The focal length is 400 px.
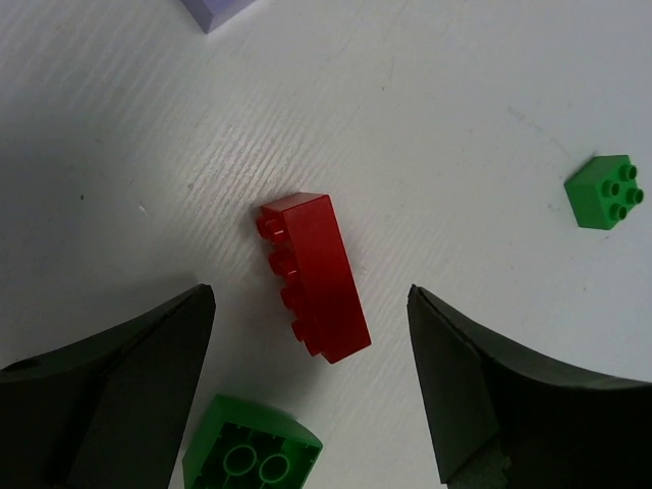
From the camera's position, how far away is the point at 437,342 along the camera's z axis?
111 mm

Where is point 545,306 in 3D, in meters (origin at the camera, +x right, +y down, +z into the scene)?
(0.135, 0.034, 0.243)

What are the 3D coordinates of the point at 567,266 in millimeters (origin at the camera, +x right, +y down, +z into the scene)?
(150, 10, 246)

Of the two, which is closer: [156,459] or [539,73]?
[156,459]

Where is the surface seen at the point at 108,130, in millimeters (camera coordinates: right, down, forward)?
(-77, -42, 140)

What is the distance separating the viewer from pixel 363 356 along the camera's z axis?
0.20 meters

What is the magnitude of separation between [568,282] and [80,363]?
26.4 centimetres

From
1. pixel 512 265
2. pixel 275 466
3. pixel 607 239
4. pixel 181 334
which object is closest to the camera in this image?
pixel 181 334

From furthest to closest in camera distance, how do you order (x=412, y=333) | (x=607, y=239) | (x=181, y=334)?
(x=607, y=239) > (x=412, y=333) > (x=181, y=334)

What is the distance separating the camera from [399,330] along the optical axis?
0.20 m

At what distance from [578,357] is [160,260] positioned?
0.873 feet

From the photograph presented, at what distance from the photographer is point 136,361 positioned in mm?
89

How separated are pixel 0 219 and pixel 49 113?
0.128ft

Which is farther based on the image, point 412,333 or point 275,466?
point 275,466

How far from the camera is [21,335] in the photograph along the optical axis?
0.14 m

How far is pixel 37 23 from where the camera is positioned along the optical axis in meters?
0.13

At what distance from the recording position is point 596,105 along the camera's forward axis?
0.23 meters

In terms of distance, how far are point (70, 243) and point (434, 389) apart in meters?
0.13

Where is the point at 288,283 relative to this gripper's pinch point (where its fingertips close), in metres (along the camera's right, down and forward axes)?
(-0.009, -0.003, 0.017)

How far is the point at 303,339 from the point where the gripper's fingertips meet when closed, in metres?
0.03

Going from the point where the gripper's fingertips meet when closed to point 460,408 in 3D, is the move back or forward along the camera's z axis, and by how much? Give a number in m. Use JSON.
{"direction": "back", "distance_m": 0.057}

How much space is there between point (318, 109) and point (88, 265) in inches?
4.27

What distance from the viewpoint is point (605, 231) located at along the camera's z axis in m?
0.26

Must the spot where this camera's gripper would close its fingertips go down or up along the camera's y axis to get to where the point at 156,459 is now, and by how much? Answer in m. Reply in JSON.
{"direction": "down", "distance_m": 0.037}

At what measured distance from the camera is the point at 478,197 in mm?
210

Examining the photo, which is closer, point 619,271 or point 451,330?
point 451,330

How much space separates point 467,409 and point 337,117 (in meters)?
0.13
